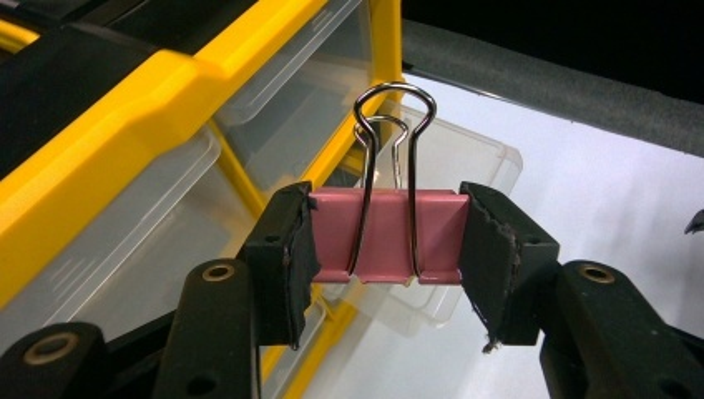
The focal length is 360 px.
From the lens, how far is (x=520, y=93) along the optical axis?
1.238 meters

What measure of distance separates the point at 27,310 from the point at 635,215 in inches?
19.61

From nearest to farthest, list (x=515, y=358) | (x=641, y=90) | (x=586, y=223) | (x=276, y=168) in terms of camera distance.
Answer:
(x=276, y=168) → (x=515, y=358) → (x=586, y=223) → (x=641, y=90)

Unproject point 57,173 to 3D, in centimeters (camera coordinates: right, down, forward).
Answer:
(-7.1, -0.6, 8.6)

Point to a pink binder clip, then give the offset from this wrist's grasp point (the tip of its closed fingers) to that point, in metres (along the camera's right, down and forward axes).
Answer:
(386, 233), offset (0.000, 0.002, -0.014)

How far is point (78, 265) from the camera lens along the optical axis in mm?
96

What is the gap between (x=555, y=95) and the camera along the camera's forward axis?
1.212 m

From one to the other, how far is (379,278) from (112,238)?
0.077 metres

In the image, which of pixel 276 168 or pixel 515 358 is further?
pixel 515 358

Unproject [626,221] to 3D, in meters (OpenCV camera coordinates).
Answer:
(0.301, 0.024, 0.392)

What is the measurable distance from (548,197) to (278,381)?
0.350m

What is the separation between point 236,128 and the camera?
0.145 m

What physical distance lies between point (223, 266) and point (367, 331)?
0.312 meters

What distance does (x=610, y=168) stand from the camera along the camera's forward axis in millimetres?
428

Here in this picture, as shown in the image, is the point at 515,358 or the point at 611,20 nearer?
the point at 515,358

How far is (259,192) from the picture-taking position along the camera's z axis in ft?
0.555

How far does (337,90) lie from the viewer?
206mm

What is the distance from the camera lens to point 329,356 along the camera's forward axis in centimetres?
35.1
